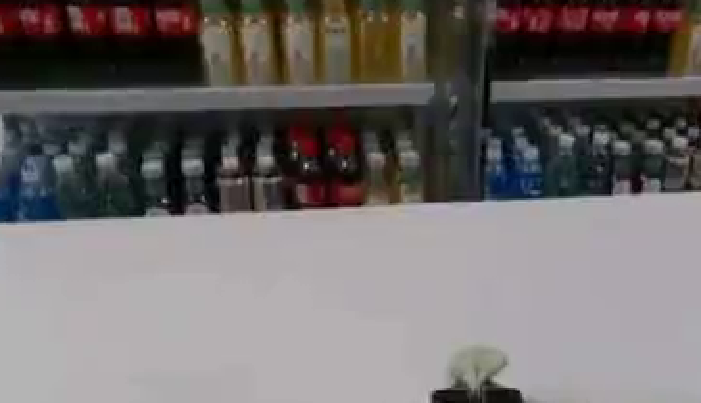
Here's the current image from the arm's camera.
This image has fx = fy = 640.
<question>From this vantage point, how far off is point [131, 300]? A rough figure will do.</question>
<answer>45 centimetres</answer>
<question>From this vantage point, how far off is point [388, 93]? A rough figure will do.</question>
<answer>125 centimetres</answer>
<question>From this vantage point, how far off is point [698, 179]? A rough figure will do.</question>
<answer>139 centimetres</answer>
